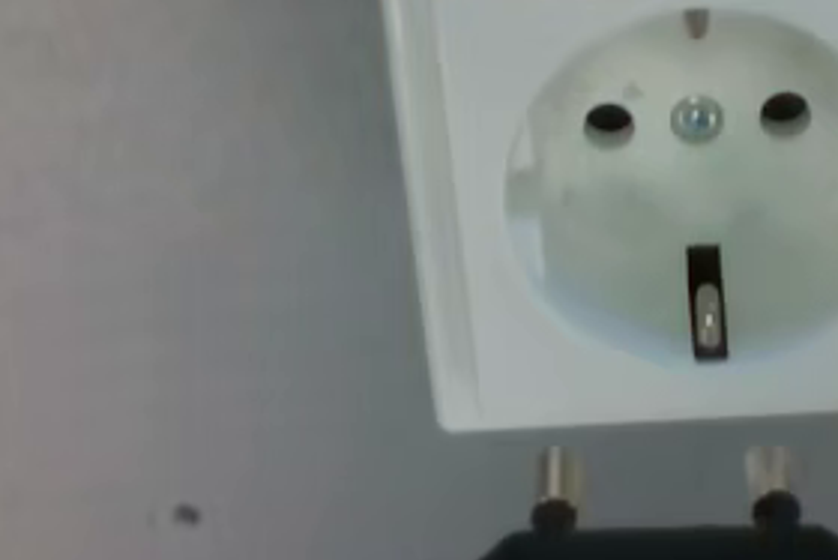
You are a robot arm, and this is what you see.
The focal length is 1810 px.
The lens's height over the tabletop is 21.2 cm.
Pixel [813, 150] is 3.5 cm above the tabletop.
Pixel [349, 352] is 0.0 cm above the tabletop.
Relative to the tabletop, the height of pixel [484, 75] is 5.1 cm.
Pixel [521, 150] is 4.9 cm above the tabletop.
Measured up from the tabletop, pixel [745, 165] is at 3.3 cm.
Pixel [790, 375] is 5.0 cm above the tabletop.
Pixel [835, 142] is 3.7 cm above the tabletop.
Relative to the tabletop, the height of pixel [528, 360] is 5.0 cm.
